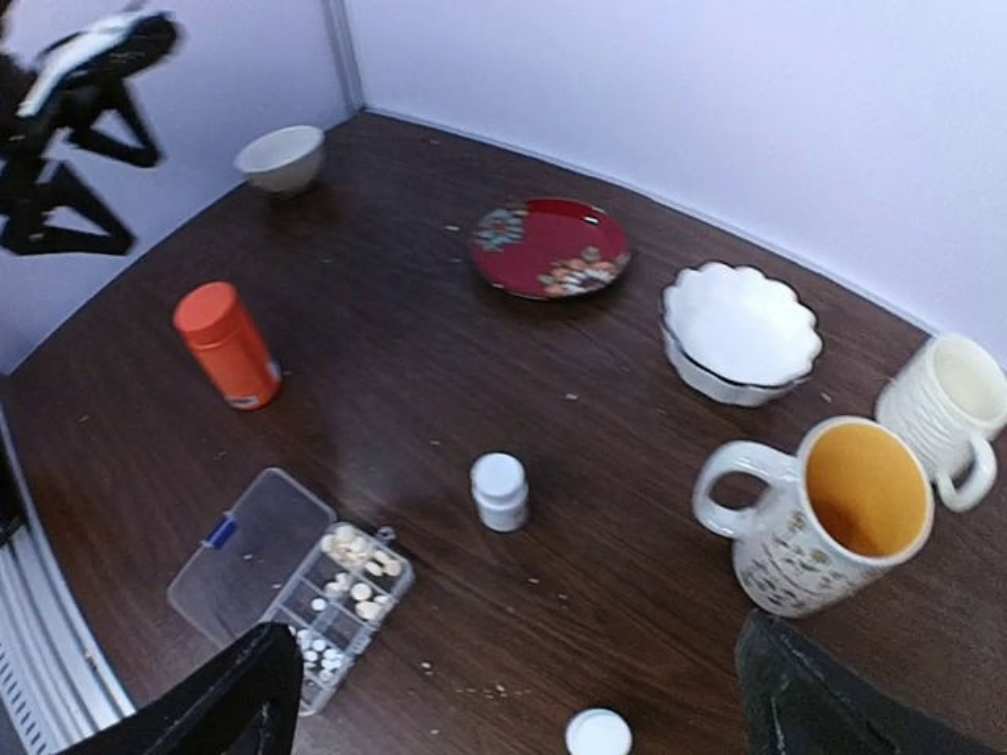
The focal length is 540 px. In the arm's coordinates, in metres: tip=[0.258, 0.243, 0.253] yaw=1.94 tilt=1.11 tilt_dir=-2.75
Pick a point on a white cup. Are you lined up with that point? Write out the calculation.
White cup: pixel (941, 405)
Spot straight below the gripper: (538, 717)
Offset right in the picture: about 0.308 m
Offset up in the picture: about 0.159 m
Picture right, in the arm's axes = (cos(yaw), sin(yaw)) = (cos(1.94), sin(1.94)) = (-0.361, 0.933)
Picture up, in the arm's axes = (-sin(yaw), cos(yaw)) = (-0.933, -0.361)
Move = offset right * picture right + offset up * picture up = 0.308 * (-0.361, 0.933) + 0.159 * (-0.933, -0.361) = (-0.260, 0.230) m
Goal = tip + move = (0.258, 0.243) + (-0.260, 0.230) = (-0.002, 0.473) m
Distance to move = sqrt((-0.260)^2 + 0.230^2) = 0.347 m
Lined up (within 0.02 m)? 0.347 >= 0.02, so no
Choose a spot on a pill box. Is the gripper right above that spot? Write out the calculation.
Pill box: pixel (280, 562)
Spot straight below the gripper: (538, 717)
Offset right in the picture: about -0.182 m
Offset up in the picture: about 0.100 m
Picture right, in the arm's axes = (cos(yaw), sin(yaw)) = (cos(1.94), sin(1.94)) = (-0.361, 0.933)
Picture up, in the arm's axes = (-sin(yaw), cos(yaw)) = (-0.933, -0.361)
Move = offset right * picture right + offset up * picture up = -0.182 * (-0.361, 0.933) + 0.100 * (-0.933, -0.361) = (-0.028, -0.206) m
Goal = tip + move = (0.258, 0.243) + (-0.028, -0.206) = (0.230, 0.037) m
Distance to move = sqrt((-0.028)^2 + (-0.206)^2) = 0.208 m
Lined up (within 0.02 m)? 0.208 >= 0.02, so no
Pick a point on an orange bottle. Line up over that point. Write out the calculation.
Orange bottle: pixel (214, 323)
Spot straight below the gripper: (538, 717)
Offset right in the picture: about -0.225 m
Offset up in the picture: about 0.235 m
Picture right, in the arm's axes = (cos(yaw), sin(yaw)) = (cos(1.94), sin(1.94)) = (-0.361, 0.933)
Picture up, in the arm's axes = (-sin(yaw), cos(yaw)) = (-0.933, -0.361)
Move = offset right * picture right + offset up * picture up = -0.225 * (-0.361, 0.933) + 0.235 * (-0.933, -0.361) = (-0.138, -0.295) m
Goal = tip + move = (0.258, 0.243) + (-0.138, -0.295) = (0.120, -0.052) m
Distance to move = sqrt((-0.138)^2 + (-0.295)^2) = 0.326 m
Already lined up (within 0.02 m)? 0.326 >= 0.02, so no
